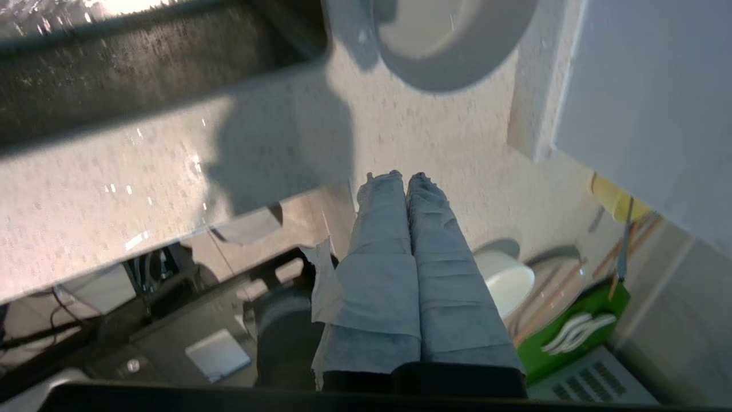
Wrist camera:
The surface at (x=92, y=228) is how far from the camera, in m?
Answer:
about 0.25m
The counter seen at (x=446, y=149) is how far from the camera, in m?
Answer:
about 0.34m
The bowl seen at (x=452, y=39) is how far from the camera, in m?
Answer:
about 0.29m
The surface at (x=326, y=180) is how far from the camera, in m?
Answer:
about 0.31m
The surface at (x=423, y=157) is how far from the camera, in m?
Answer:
about 0.34m
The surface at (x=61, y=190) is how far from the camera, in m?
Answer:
about 0.23m
